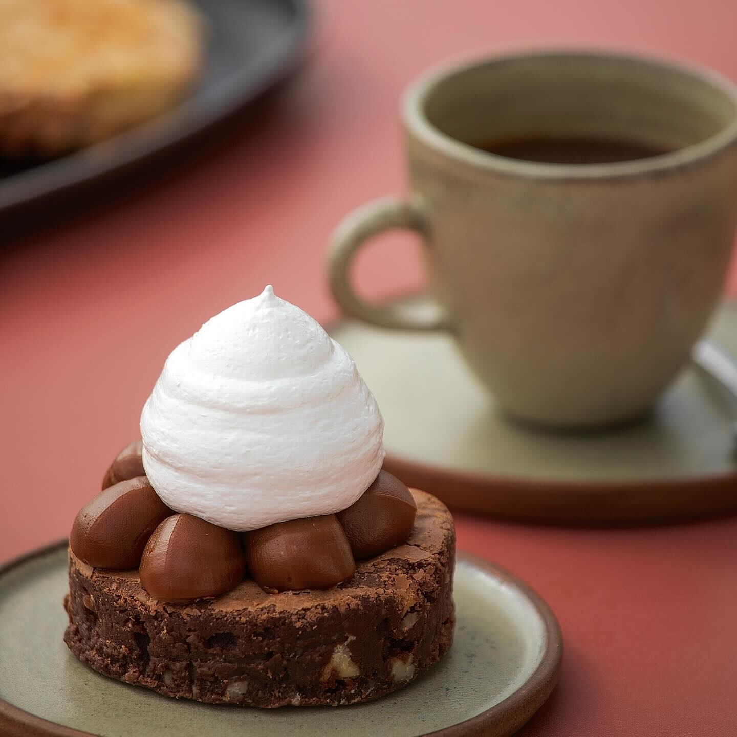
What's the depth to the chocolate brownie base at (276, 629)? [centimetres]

37.2 cm

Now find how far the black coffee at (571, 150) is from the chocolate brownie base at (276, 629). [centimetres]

20.5 cm

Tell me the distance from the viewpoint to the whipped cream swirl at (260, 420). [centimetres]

37.9 cm

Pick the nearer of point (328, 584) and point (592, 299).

point (328, 584)

